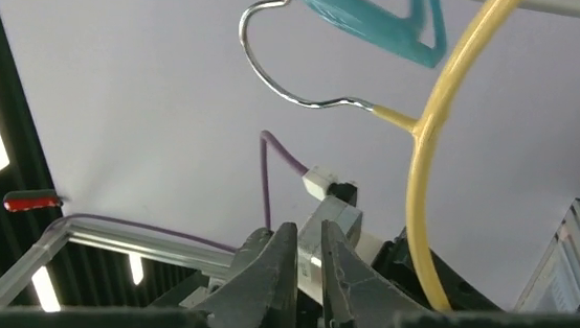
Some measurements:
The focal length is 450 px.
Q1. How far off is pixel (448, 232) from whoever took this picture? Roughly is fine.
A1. Approx. 76 centimeters

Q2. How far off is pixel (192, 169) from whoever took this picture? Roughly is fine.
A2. Approx. 81 centimeters

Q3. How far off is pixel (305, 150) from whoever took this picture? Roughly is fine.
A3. Approx. 74 centimeters

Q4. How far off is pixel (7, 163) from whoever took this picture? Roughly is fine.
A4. Approx. 232 centimeters

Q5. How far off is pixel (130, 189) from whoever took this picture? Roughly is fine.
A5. Approx. 88 centimeters

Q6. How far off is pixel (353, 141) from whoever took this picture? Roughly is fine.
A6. Approx. 70 centimeters

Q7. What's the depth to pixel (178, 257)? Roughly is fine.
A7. Approx. 91 centimeters

